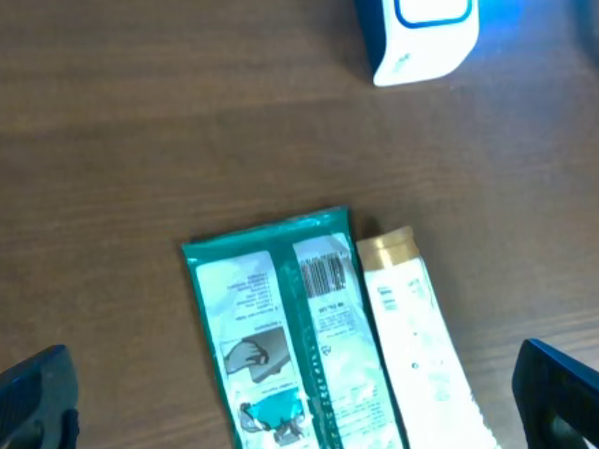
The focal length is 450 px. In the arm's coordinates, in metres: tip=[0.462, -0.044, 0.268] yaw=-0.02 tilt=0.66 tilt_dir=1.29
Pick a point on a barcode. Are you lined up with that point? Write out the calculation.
Barcode: pixel (322, 270)
Where the gripper would land if lowered vertically: (230, 311)
Error right in the picture ≈ 0.074 m
Error up in the picture ≈ 0.034 m
Picture right, in the arm's axes = (cos(yaw), sin(yaw)) = (cos(-0.02), sin(-0.02)) = (1.000, -0.020)
Picture up, in the arm's axes = (-sin(yaw), cos(yaw)) = (0.020, 1.000)
Move = error right · picture right + error up · picture up = 0.074 · (1.000, -0.020) + 0.034 · (0.020, 1.000) = (0.075, 0.033) m
New position = tip + move = (0.462, -0.044) + (0.075, 0.033) = (0.537, -0.011) m
Length of the move = √(0.075² + 0.033²) = 0.082 m
Lined up (within 0.02 m)? 0.082 ≥ 0.02, so no
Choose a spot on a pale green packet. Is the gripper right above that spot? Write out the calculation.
Pale green packet: pixel (276, 282)
Where the gripper would land if lowered vertically: (230, 311)
Error right in the picture ≈ 0.037 m
Error up in the picture ≈ 0.024 m
Picture right, in the arm's axes = (cos(yaw), sin(yaw)) = (cos(-0.02), sin(-0.02)) = (1.000, -0.020)
Picture up, in the arm's axes = (-sin(yaw), cos(yaw)) = (0.020, 1.000)
Move = error right · picture right + error up · picture up = 0.037 · (1.000, -0.020) + 0.024 · (0.020, 1.000) = (0.037, 0.023) m
New position = tip + move = (0.462, -0.044) + (0.037, 0.023) = (0.499, -0.021) m
Length of the move = √(0.037² + 0.023²) = 0.044 m
Lined up (within 0.02 m)? 0.044 ≥ 0.02, so no
